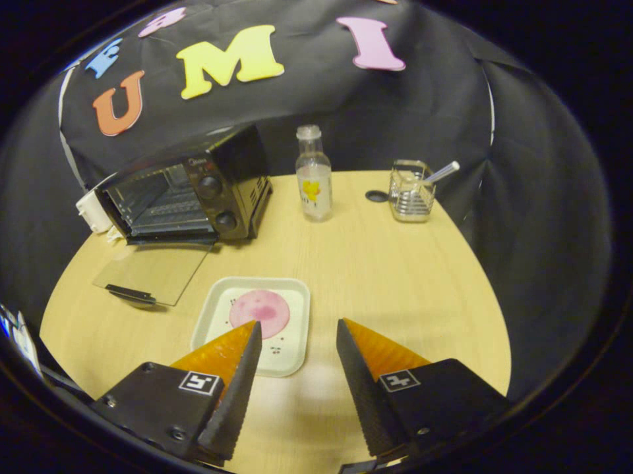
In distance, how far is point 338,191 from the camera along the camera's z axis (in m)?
0.492

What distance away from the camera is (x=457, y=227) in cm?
88.3

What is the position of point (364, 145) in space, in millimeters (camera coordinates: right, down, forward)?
(164, -341, 623)

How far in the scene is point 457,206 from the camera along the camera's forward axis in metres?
0.795

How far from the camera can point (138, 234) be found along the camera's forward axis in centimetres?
36.6

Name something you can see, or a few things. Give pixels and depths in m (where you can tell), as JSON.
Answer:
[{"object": "white square tray", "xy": [289, 352], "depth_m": 0.213}, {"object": "utensil", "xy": [411, 194], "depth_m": 0.355}, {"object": "small dark disc", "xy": [377, 195], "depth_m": 0.464}, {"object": "clear bottle", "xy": [313, 174]}, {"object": "oven", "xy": [188, 191]}]

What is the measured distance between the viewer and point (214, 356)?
8.4 centimetres

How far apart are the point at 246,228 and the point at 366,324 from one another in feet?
0.813

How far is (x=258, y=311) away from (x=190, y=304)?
0.114 m

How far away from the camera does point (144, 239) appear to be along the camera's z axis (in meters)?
0.361

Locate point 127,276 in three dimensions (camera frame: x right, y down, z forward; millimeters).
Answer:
(-398, 95, 306)

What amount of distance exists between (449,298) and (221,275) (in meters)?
0.353

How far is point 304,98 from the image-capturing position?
510 mm

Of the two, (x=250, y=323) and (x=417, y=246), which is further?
(x=417, y=246)

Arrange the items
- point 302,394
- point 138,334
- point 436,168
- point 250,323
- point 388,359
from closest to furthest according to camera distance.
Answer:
point 388,359 → point 250,323 → point 302,394 → point 138,334 → point 436,168

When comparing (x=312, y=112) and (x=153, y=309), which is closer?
(x=153, y=309)

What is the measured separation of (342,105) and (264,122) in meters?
0.253

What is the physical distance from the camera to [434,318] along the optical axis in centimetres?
23.1
